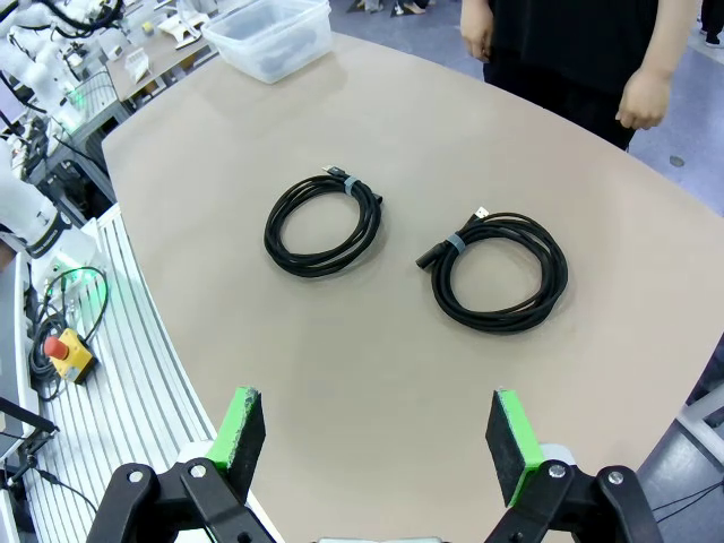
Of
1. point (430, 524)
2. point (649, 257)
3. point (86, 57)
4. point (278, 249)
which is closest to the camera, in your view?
point (430, 524)

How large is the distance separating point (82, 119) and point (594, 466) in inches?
85.38

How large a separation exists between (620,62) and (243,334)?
73.1 cm

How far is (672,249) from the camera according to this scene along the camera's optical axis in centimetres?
36.5

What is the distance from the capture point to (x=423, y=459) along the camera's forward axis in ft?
1.078

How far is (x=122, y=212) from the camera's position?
0.651 metres

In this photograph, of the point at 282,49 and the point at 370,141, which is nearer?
the point at 370,141

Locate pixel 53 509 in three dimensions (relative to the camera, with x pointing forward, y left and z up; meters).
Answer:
(0.515, 0.585, -0.430)

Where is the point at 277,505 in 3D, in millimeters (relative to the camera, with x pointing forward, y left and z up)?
(333, 80, -207)

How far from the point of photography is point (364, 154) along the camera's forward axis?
556mm

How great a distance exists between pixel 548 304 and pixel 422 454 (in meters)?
0.178

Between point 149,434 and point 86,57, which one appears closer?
point 149,434

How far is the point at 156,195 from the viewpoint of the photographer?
64.7 cm

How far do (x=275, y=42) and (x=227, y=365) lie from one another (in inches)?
23.30

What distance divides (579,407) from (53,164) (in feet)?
6.873

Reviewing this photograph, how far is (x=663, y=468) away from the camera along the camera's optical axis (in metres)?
0.890

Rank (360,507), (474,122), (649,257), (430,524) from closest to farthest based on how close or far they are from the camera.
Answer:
(430,524) < (360,507) < (649,257) < (474,122)

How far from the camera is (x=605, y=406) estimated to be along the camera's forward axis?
30.9 cm

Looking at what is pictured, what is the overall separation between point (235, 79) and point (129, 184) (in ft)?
1.107

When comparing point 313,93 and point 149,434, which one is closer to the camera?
point 149,434

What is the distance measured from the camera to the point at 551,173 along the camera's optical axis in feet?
1.510

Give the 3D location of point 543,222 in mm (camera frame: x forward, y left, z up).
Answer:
(426, -201, 66)

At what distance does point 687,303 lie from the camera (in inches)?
13.01
